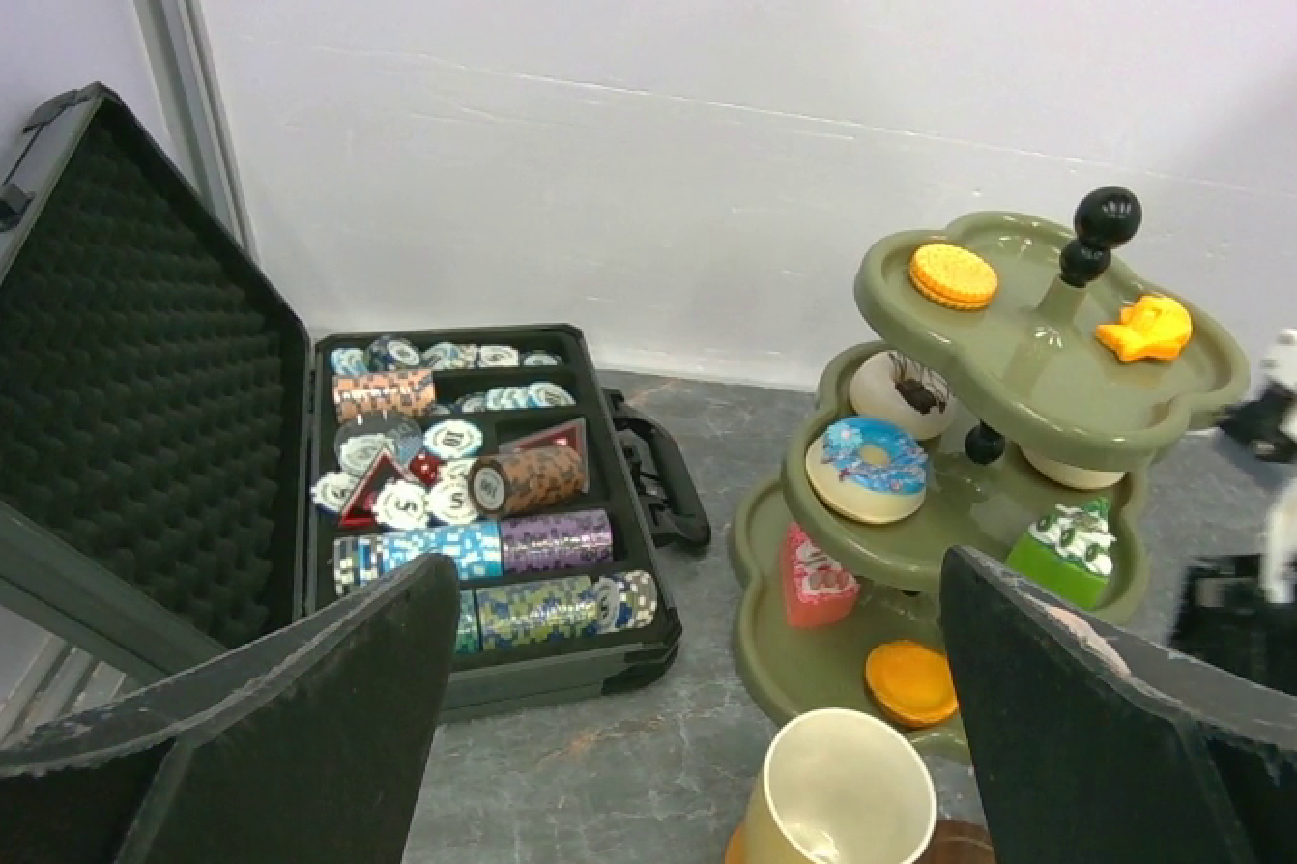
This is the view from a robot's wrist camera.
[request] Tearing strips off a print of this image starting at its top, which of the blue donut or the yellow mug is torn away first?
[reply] the blue donut
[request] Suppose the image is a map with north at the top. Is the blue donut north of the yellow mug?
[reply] yes
